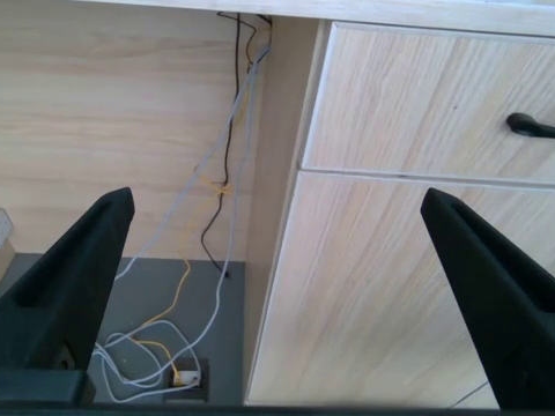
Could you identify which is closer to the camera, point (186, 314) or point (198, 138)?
point (198, 138)

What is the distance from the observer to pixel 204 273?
47.26 inches

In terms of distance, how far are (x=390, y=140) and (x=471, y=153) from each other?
0.071m

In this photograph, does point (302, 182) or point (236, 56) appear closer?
point (302, 182)

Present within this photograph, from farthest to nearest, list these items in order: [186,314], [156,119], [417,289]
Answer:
[186,314]
[156,119]
[417,289]

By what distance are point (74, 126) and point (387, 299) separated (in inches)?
30.79

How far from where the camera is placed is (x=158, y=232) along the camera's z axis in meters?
1.143

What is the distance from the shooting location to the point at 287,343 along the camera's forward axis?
0.594 metres

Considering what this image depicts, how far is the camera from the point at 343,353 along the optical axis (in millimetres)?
614

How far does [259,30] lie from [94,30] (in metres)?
0.320

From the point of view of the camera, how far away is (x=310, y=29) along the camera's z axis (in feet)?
0.945

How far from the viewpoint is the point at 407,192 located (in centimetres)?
36.9

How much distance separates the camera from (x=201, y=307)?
112.8 cm

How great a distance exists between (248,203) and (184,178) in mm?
184

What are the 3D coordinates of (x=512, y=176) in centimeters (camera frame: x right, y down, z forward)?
(20.5, -2.7, 36.0)

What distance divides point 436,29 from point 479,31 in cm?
2.8

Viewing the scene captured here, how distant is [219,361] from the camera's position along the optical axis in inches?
40.95

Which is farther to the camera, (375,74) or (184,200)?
(184,200)

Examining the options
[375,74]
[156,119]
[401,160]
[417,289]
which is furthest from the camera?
[156,119]

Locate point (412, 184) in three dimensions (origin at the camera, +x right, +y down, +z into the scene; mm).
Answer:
(120, -20, 362)

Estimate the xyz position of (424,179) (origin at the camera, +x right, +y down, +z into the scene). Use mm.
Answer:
(130, -24, 359)

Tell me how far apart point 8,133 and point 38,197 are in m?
0.204

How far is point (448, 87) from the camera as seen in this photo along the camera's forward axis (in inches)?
11.59
